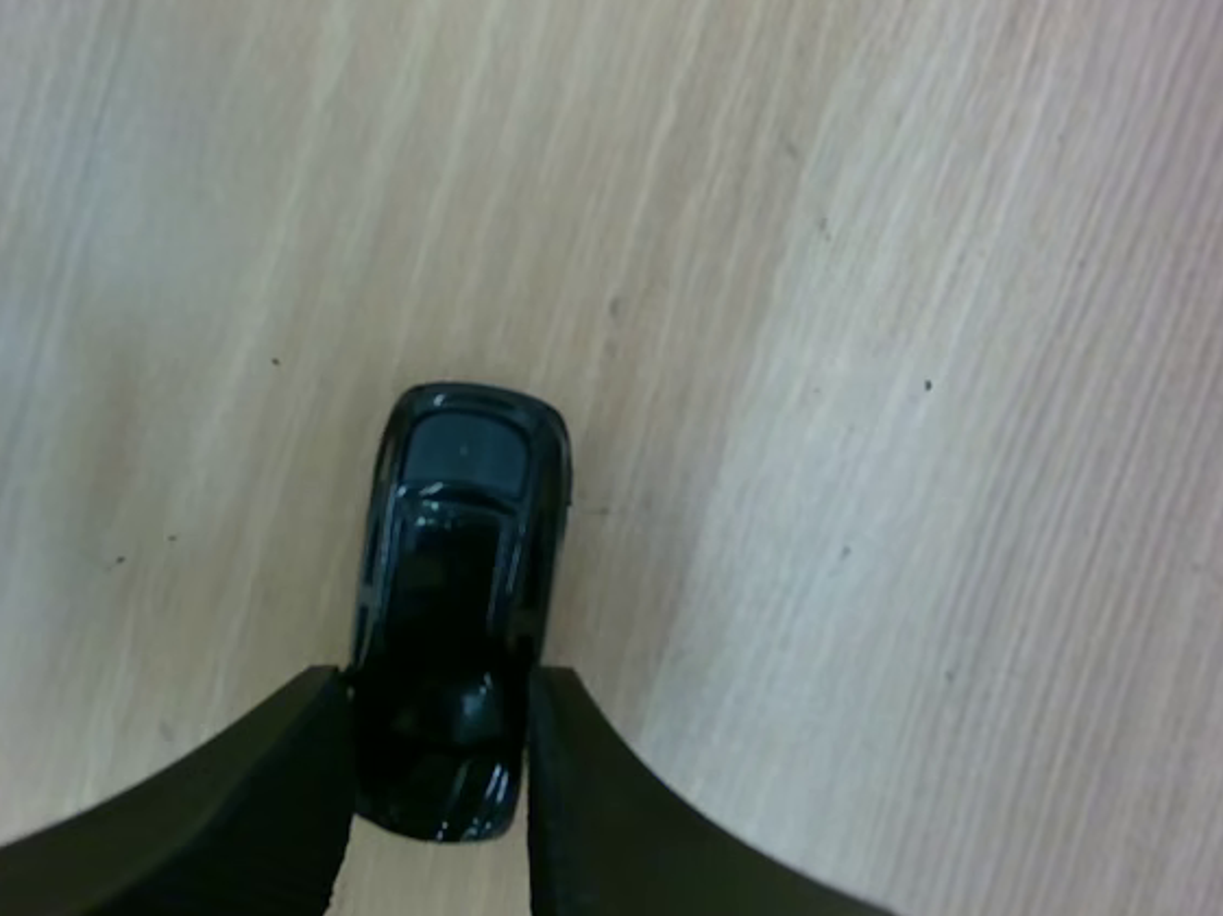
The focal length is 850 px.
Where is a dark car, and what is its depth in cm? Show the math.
Location: (474, 472)
Edge pixels: (419, 838), (486, 387)
Size in the image = √((486 − 419)² + (838 − 387)²) = 456 px
True size ≈ 6.4 cm
Depth = focal length × true size / size in the image = 850 × 6.4 / 456 = 11.9 cm
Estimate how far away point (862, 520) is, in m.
0.138
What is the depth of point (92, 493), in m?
0.131
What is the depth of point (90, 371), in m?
0.130
